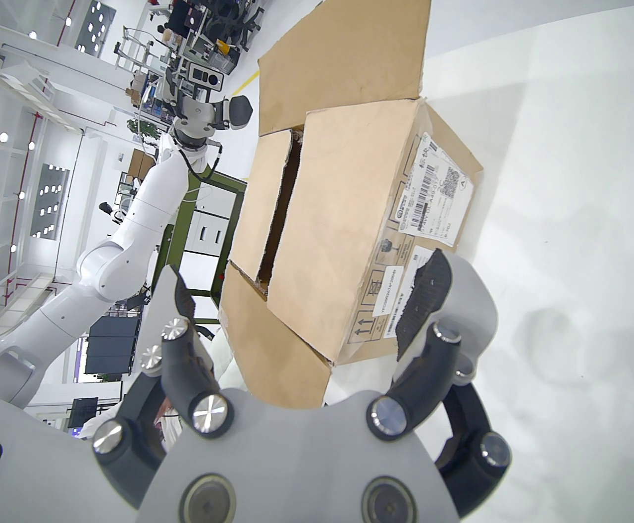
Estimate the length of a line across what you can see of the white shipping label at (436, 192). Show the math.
True size ≈ 7.8 cm
Opposite edges: (422, 237), (449, 157)
Size in the image = √((449 - 422)² + (237 - 157)²) = 84 px
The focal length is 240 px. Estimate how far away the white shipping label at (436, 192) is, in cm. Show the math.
Distance = focal length × true size / size in the image = 240 × 7.8 / 84 = 22.3 cm
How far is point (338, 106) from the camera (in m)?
0.24
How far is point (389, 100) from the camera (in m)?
0.19
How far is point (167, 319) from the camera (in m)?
0.09
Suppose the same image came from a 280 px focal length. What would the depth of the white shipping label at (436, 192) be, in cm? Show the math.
Distance = focal length × true size / size in the image = 280 × 7.8 / 84 = 26.0 cm
